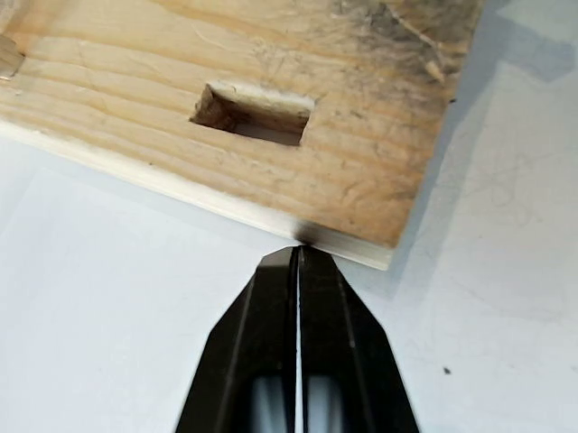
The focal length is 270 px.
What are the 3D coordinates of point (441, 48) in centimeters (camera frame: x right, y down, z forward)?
(4.4, -5.6, 8.2)

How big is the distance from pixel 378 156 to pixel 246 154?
0.04 m

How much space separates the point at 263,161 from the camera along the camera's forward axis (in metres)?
0.08

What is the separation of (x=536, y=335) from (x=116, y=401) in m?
0.15

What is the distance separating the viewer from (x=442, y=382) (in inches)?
3.46

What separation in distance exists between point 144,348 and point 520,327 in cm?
13.7

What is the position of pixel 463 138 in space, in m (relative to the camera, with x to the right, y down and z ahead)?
(0.063, -0.036, 0.102)

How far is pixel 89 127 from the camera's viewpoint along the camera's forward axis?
10.0 cm

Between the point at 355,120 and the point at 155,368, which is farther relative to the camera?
the point at 155,368

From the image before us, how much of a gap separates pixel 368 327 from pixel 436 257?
5.0cm

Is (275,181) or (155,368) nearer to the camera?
(275,181)

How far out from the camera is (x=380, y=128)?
7.9 cm

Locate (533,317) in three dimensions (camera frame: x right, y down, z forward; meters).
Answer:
(0.076, 0.026, 0.087)

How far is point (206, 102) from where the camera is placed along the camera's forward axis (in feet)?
0.31

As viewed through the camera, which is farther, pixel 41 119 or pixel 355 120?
pixel 41 119

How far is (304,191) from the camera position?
79 millimetres

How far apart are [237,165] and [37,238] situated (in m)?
0.12

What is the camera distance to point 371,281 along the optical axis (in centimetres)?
9.8

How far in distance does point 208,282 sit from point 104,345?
54 mm

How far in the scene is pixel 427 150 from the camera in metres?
0.08

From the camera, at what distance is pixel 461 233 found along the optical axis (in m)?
0.10
